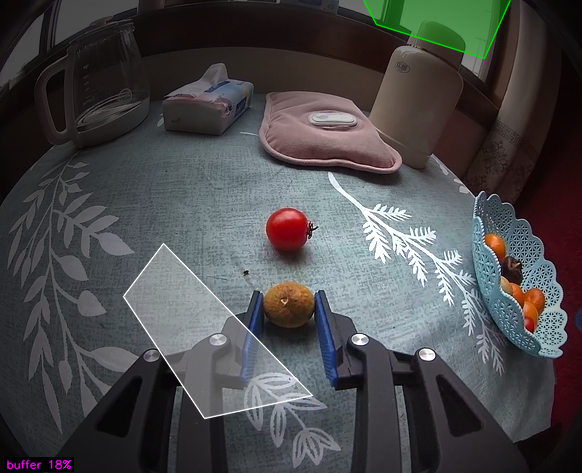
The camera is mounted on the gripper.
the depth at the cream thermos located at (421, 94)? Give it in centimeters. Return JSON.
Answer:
{"estimate_cm": 21.9}
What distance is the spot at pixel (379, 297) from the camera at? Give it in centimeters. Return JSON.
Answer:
{"estimate_cm": 14.3}
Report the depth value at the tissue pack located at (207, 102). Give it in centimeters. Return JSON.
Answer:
{"estimate_cm": 21.7}
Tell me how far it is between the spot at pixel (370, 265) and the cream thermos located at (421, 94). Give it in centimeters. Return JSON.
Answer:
{"estimate_cm": 25.8}
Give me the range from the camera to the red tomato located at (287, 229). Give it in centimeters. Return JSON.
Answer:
{"estimate_cm": 14.4}
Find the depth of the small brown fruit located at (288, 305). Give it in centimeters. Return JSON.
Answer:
{"estimate_cm": 10.6}
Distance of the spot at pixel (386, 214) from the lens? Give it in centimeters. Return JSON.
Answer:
{"estimate_cm": 19.8}
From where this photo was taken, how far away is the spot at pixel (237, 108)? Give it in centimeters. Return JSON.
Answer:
{"estimate_cm": 26.2}
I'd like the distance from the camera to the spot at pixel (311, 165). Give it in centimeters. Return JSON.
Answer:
{"estimate_cm": 21.7}
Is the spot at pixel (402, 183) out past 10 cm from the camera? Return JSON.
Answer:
{"estimate": true}
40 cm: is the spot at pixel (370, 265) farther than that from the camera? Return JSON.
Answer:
{"estimate": false}
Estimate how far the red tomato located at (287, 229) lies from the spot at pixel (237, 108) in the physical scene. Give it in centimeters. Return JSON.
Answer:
{"estimate_cm": 22.0}
